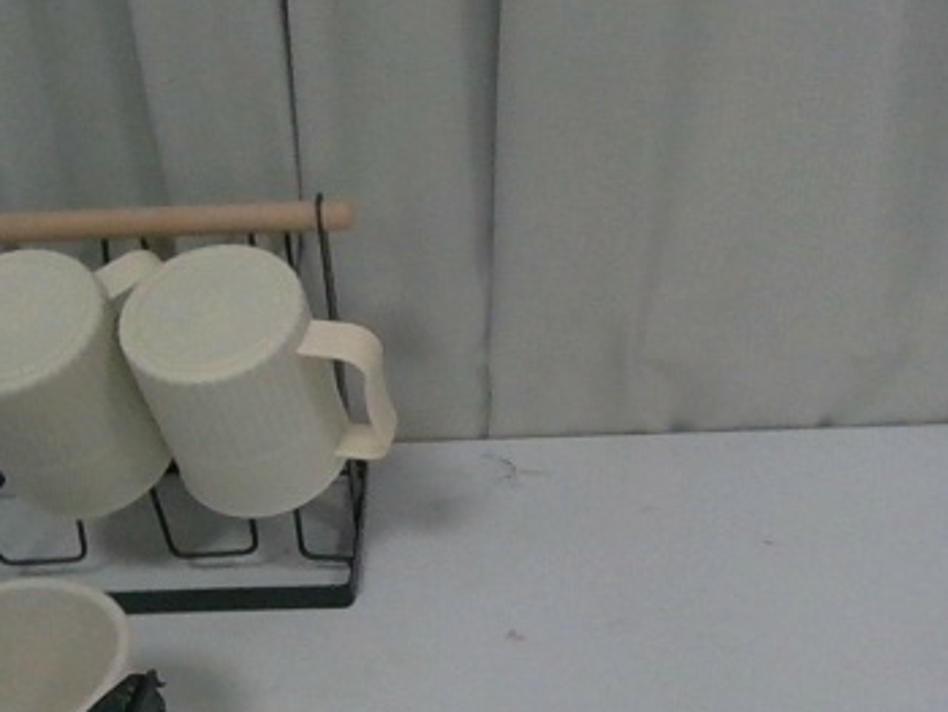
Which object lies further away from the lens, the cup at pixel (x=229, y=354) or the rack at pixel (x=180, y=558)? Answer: rack
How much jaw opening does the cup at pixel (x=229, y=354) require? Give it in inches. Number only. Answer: 3.5
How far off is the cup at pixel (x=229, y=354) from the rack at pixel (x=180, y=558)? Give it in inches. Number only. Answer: 6.2
